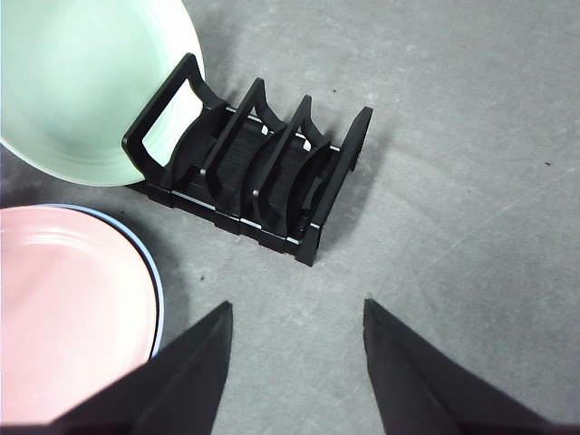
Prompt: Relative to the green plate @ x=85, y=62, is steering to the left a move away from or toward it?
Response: toward

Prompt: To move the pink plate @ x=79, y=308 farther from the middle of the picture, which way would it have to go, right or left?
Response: left

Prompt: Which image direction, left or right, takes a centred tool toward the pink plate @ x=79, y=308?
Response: left

